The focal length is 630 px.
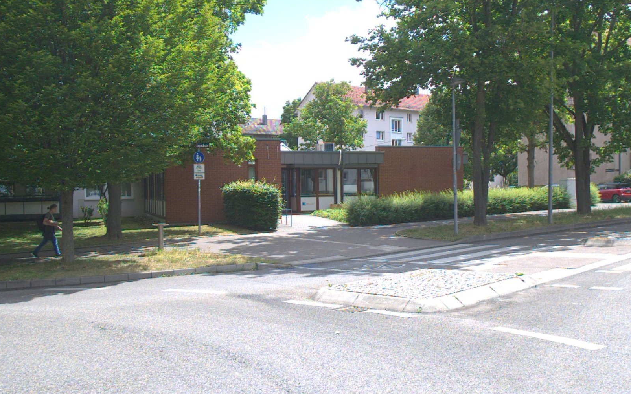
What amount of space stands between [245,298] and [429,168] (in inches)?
1095

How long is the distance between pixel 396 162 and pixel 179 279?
2382 centimetres

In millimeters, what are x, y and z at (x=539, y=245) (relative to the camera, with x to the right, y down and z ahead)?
(6298, 1309, 17641)

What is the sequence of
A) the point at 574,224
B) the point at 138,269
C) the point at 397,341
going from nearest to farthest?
the point at 397,341 → the point at 138,269 → the point at 574,224

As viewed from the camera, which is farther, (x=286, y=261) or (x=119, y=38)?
(x=286, y=261)

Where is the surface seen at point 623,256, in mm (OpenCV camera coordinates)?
(6846, 1260, 13908)

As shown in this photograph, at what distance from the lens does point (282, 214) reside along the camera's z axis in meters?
30.5

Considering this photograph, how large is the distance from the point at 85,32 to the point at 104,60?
1046 millimetres

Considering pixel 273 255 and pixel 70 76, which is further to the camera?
pixel 273 255

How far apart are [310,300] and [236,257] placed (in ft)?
24.5

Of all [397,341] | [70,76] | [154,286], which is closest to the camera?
[397,341]

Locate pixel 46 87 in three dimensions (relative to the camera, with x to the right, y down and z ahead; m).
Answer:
(-5.90, -2.31, 14.12)

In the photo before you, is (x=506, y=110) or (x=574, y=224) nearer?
(x=506, y=110)

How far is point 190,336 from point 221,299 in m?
3.07

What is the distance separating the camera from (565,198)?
35.2 meters

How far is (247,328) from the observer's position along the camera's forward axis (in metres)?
8.00

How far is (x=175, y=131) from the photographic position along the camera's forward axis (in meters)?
15.3

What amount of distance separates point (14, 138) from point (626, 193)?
4308 cm

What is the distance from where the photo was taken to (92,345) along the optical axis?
7430 millimetres

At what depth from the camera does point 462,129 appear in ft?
78.4

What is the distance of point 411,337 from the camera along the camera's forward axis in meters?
7.13

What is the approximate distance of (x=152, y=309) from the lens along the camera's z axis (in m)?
9.95

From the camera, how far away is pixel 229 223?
28.9 metres
